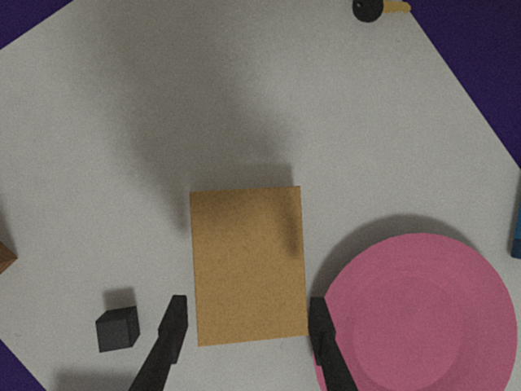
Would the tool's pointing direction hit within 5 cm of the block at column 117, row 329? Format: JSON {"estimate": false}
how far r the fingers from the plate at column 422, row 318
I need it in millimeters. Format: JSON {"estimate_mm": 140}
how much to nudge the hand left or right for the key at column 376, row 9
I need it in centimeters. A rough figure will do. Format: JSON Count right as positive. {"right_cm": 9}
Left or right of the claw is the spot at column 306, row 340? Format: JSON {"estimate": "right"}
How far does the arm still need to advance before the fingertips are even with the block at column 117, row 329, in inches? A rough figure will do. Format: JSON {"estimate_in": 1}
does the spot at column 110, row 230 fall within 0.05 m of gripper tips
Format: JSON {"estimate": false}
